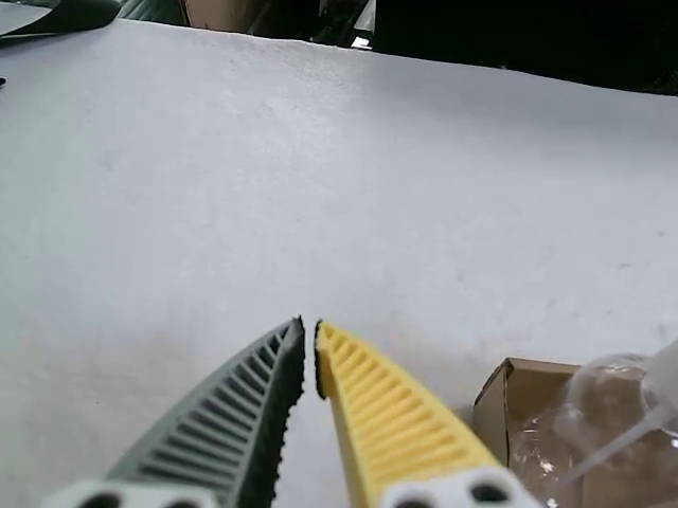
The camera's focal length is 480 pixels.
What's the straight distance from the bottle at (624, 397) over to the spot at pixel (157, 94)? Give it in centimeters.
31.5 centimetres

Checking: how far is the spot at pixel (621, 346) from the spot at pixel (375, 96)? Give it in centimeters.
22.1 centimetres

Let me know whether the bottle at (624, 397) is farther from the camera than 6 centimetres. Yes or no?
yes

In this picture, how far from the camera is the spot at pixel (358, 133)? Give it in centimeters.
32.0 centimetres

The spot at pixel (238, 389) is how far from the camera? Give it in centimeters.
9.9 centimetres

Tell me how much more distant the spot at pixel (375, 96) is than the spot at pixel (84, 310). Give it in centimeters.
10.7 centimetres

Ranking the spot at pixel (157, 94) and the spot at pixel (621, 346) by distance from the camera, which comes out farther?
the spot at pixel (157, 94)

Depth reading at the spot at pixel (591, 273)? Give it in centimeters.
26.5 centimetres

